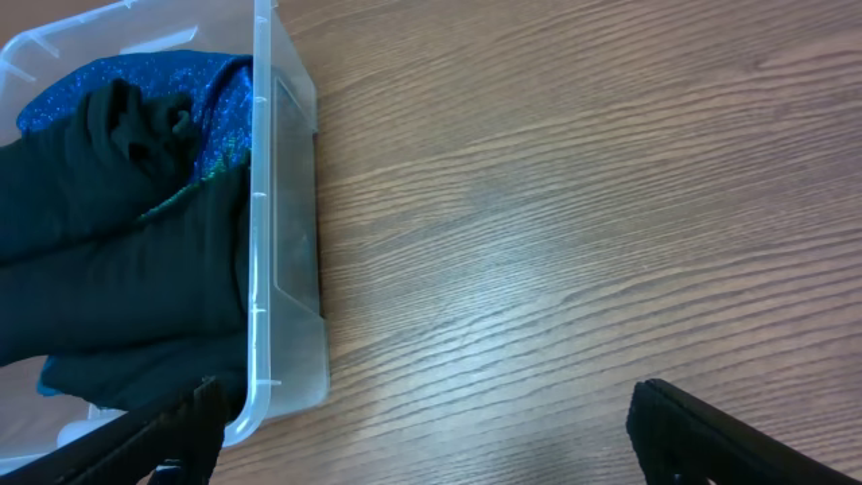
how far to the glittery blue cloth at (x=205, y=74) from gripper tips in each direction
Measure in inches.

8 inches to the left, 2 inches up and 13 inches forward in the gripper frame.

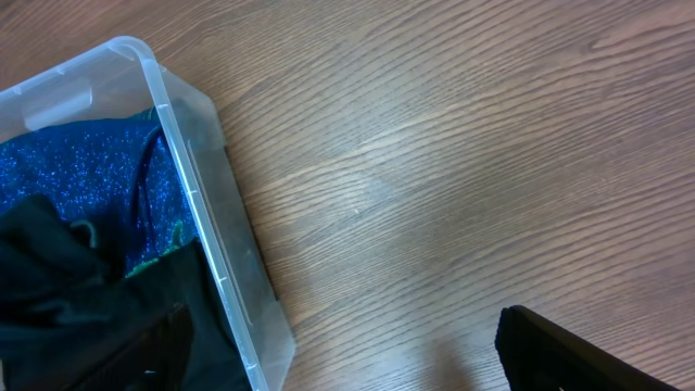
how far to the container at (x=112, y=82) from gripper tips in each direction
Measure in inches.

9 inches to the left, 1 inch up and 12 inches forward in the gripper frame.

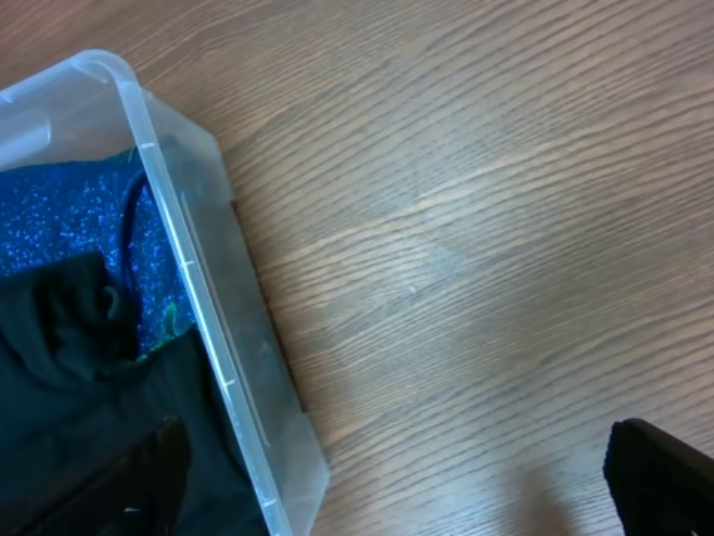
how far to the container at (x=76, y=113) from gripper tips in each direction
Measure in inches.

10 inches to the left, 1 inch up and 12 inches forward in the gripper frame.

